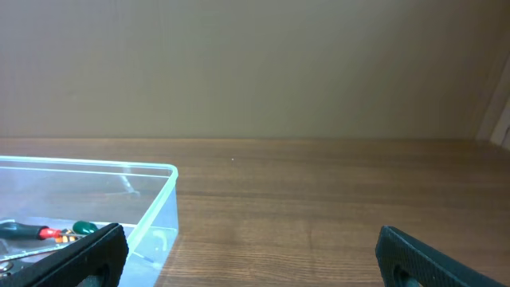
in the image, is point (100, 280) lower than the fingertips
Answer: Yes.
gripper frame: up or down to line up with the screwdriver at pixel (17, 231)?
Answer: Down.
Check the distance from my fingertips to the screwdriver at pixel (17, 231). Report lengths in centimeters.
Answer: 38.5 cm.
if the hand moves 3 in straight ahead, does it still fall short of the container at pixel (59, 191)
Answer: Yes.
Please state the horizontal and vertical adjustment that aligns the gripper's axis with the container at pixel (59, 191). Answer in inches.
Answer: Left by 10.6 in; down by 5.5 in.
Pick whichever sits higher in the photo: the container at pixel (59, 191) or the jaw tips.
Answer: The container at pixel (59, 191).
